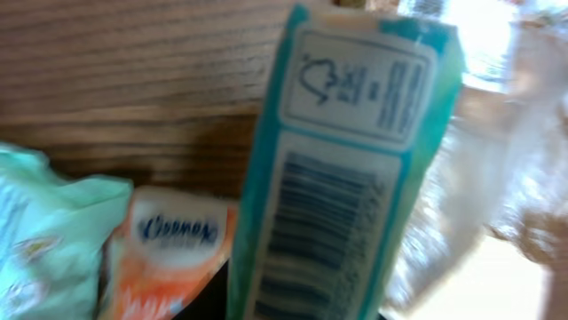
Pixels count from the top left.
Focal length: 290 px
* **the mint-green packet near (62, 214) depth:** 0.094 m
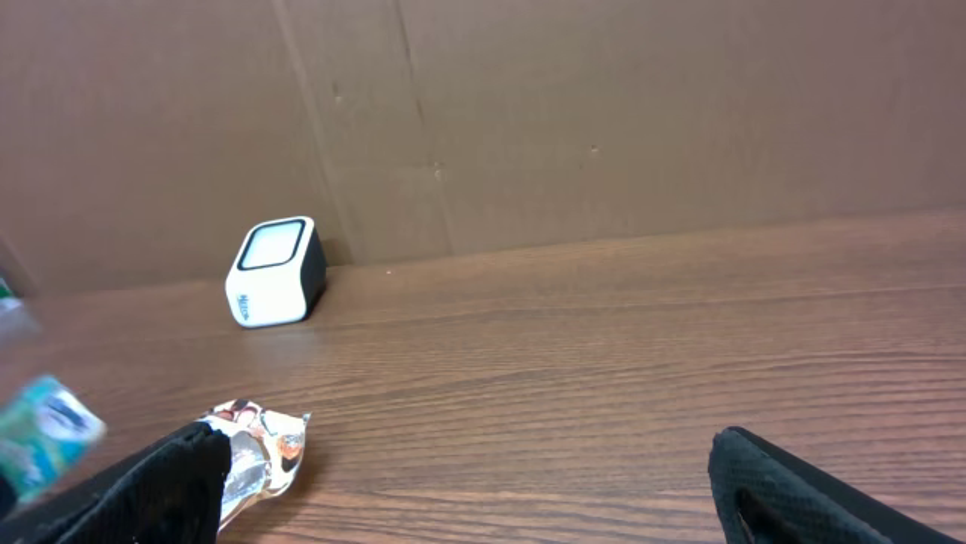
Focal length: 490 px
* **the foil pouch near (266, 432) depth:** 0.351 m
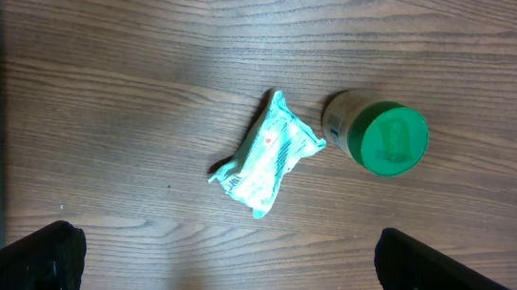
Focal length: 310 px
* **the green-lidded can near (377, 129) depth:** 0.265 m
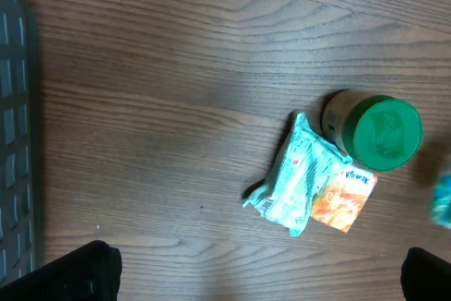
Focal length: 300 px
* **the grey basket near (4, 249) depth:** 0.234 m
